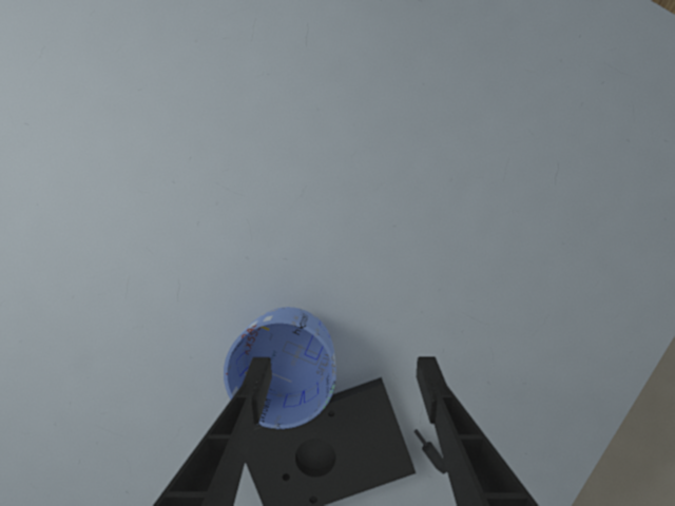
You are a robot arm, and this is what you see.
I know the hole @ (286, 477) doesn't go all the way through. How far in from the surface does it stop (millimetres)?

roughly 7 mm

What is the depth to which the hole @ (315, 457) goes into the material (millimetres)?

roughly 10 mm

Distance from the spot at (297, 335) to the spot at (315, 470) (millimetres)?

roughly 122 mm

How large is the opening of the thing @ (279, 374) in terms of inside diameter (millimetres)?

roughly 76 mm

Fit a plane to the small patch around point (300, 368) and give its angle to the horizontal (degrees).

roughly 0°

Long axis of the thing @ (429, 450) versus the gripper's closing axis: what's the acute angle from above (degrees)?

roughly 55°

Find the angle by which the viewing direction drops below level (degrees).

roughly 85°

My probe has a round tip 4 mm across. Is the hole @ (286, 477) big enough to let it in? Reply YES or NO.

YES

